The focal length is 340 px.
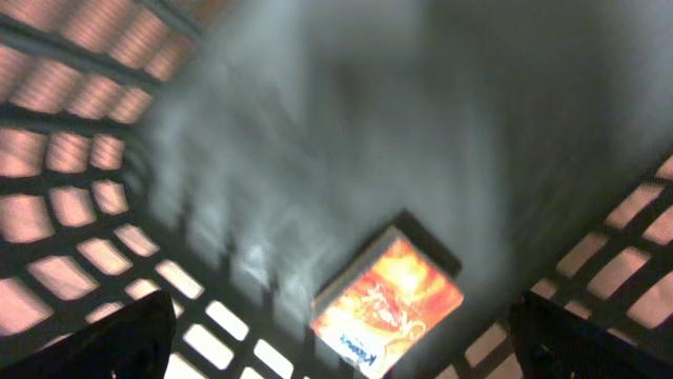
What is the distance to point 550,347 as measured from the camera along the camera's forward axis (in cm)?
7.3

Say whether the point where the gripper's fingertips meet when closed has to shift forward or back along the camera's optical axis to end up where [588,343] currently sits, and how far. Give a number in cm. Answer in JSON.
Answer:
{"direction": "back", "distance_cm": 3.0}

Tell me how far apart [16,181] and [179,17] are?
10.5 centimetres

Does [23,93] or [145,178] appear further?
[145,178]

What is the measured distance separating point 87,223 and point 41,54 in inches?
3.39

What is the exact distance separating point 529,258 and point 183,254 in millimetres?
214

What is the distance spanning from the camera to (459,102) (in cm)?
20.1

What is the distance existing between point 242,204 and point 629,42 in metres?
0.249

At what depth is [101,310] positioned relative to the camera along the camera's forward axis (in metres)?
0.151

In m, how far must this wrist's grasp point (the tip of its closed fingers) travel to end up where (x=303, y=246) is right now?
0.121

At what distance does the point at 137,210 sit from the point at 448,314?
0.661 feet

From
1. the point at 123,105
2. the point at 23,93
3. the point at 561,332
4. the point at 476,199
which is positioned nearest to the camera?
the point at 561,332

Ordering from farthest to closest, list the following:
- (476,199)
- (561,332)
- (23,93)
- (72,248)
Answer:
(476,199) > (72,248) > (23,93) > (561,332)

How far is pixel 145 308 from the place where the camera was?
0.085 m

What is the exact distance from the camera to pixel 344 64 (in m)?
0.200

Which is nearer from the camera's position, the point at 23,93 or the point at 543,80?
the point at 23,93

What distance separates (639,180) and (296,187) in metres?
0.195

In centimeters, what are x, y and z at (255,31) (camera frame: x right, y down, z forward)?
(-4.8, -9.3, 19.7)

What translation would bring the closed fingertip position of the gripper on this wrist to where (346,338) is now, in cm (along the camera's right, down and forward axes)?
(0.6, 5.1, 10.0)

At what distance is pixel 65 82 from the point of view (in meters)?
0.143

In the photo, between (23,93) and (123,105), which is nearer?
(23,93)

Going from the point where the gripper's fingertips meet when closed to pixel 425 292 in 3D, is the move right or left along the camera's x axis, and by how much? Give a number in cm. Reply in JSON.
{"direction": "right", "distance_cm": 5.0}

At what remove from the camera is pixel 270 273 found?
0.218 meters

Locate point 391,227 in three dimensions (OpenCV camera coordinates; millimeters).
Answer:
(32, 22, 205)

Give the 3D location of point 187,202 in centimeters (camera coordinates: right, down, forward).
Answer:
(-9.5, 0.8, 21.4)

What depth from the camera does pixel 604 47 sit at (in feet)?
0.645

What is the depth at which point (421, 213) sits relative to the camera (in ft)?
0.683
